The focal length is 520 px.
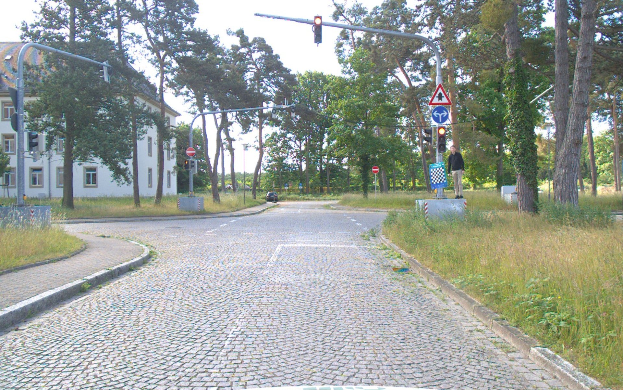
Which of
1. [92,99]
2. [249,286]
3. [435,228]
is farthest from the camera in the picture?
[92,99]

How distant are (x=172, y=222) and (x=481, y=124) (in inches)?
1201

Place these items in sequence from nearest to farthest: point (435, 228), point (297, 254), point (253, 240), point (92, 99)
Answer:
point (297, 254) < point (435, 228) < point (253, 240) < point (92, 99)

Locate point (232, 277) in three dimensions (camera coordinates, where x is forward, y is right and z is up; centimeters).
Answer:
(924, -149, -144)

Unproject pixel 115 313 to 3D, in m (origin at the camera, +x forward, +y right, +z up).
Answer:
(6.86, -2.63, -1.51)

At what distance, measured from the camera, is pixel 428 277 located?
974 cm

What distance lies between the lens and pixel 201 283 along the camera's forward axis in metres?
8.70

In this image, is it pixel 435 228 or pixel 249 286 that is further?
pixel 435 228

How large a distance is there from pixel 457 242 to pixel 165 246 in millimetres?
9144

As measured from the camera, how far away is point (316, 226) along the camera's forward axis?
2234 centimetres

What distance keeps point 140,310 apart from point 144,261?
567 centimetres

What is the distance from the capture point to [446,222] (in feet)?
46.5

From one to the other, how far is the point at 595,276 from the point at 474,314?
74.0 inches

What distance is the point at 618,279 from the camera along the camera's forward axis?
5.13 m

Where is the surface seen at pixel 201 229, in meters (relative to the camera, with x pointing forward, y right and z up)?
(21.64, -4.76, -1.49)

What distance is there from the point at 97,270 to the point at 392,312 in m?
6.07

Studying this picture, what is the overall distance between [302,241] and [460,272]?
25.3ft

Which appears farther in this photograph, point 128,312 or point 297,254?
point 297,254

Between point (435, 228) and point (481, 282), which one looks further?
point (435, 228)

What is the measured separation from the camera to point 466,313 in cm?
697

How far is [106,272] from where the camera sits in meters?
9.86

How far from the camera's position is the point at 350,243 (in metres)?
15.2

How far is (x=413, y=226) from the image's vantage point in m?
14.5
